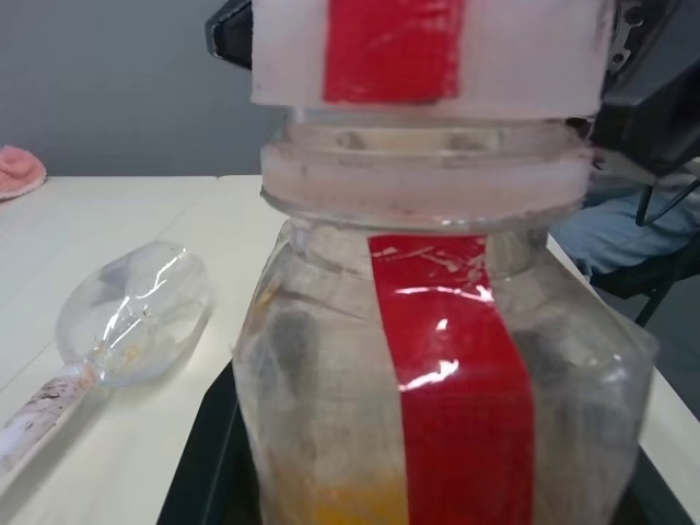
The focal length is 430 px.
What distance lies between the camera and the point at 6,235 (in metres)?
0.50

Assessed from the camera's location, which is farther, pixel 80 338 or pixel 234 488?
pixel 80 338

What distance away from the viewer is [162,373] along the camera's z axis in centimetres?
28.4

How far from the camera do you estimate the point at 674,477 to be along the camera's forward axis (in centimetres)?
21.0

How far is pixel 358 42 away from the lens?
7.2 cm

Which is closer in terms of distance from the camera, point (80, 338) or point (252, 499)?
point (252, 499)

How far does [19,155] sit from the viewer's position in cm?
68.1

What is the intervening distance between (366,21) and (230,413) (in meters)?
0.07

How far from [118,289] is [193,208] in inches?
11.89

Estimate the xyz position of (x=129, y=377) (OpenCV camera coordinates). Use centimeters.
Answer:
(-13.4, 6.9, 25.4)

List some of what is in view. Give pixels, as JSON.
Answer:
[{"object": "wine glass", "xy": [137, 311]}]

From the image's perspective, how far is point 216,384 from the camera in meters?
0.07

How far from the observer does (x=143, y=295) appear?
10.60 inches

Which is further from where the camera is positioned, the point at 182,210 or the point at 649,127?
the point at 182,210

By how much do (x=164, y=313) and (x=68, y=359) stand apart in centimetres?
5.9

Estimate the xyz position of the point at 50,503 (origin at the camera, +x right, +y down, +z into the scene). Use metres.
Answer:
(-0.146, 0.117, 0.205)

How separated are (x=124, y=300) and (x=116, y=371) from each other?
4.2 cm

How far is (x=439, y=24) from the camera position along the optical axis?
70mm
